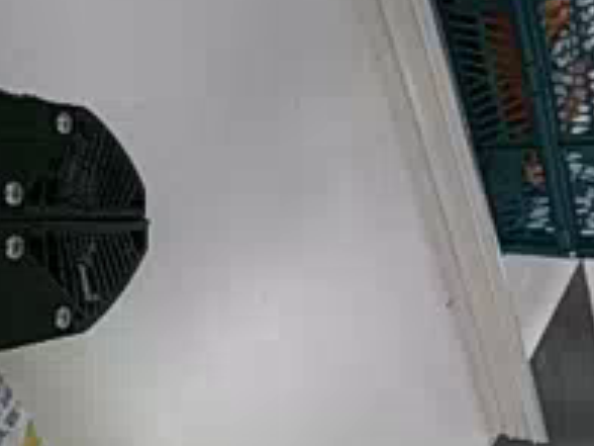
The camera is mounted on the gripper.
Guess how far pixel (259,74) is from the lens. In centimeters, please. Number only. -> 33.2
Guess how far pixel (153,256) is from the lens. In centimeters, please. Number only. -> 28.8
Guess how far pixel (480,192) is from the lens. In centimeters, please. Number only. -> 42.7
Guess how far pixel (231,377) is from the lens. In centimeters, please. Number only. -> 32.4
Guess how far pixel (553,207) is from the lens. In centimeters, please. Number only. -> 46.4
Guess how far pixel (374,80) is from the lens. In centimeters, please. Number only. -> 40.3
